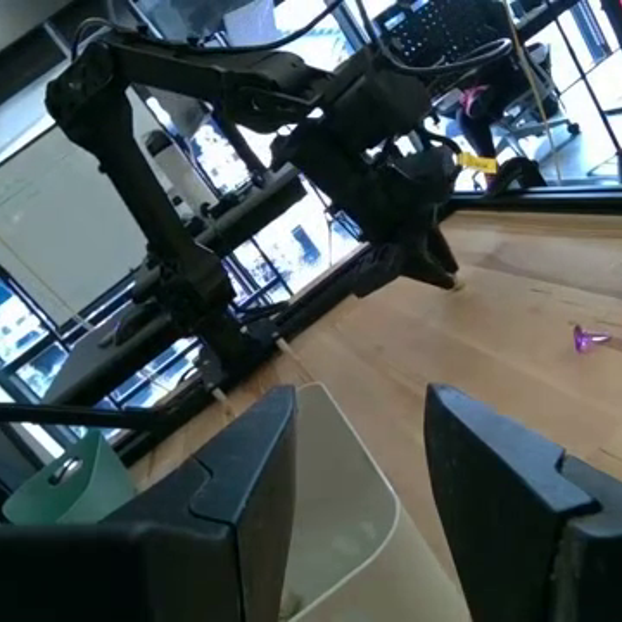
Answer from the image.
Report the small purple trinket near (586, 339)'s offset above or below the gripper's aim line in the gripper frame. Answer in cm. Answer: down: 9.9 cm
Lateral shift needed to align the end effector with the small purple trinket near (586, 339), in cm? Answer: right: 17.8 cm
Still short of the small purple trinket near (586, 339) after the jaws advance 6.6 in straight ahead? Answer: yes
